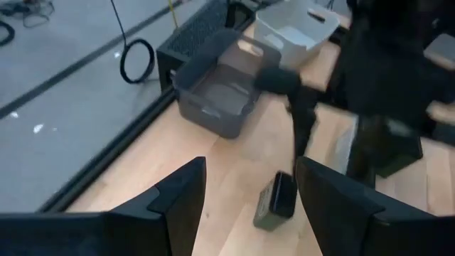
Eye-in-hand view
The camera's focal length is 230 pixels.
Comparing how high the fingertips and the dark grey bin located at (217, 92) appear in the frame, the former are lower.
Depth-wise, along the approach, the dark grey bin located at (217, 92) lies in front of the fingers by 37 centimetres.
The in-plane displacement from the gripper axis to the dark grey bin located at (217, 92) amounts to 4 centimetres to the left and 3 centimetres down.
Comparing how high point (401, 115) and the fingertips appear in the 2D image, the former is higher.
